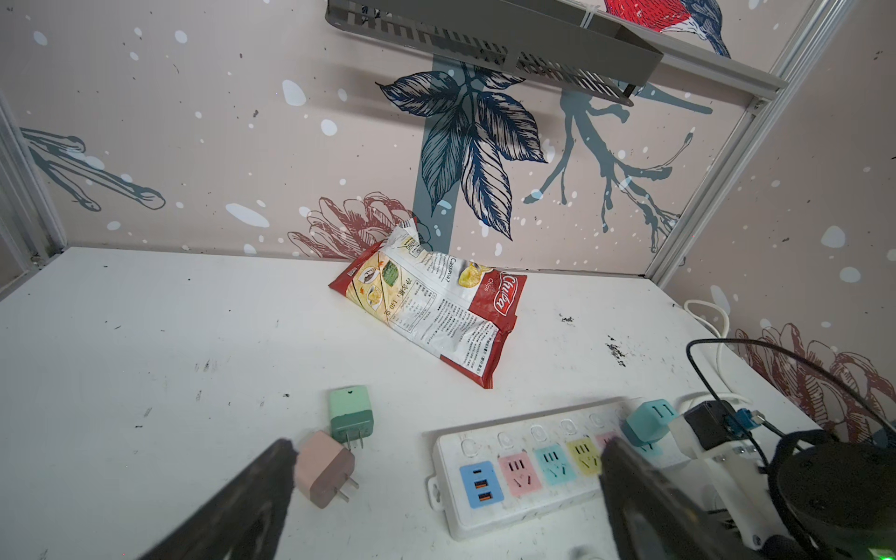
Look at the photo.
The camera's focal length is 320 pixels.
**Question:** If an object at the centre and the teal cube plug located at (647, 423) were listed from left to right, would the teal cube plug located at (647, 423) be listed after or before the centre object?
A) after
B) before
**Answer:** A)

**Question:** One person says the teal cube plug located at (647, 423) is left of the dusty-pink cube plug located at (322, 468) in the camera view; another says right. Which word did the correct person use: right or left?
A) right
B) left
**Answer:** A)

